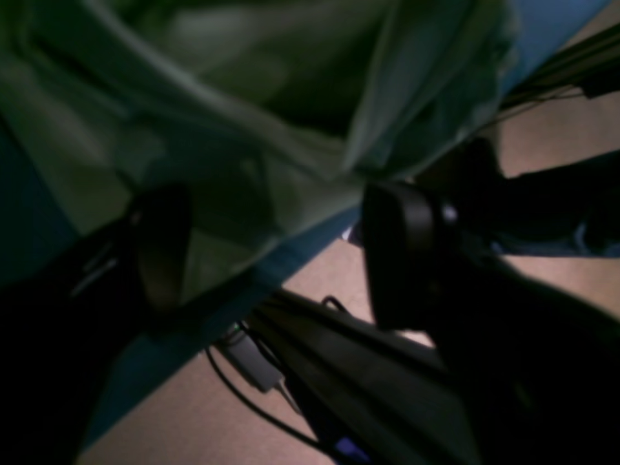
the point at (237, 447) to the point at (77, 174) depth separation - 29.7 inches
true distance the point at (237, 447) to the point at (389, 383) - 34.2 inches
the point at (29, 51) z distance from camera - 4.7 inches
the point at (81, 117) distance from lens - 5.0 inches
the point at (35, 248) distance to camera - 5.1 inches
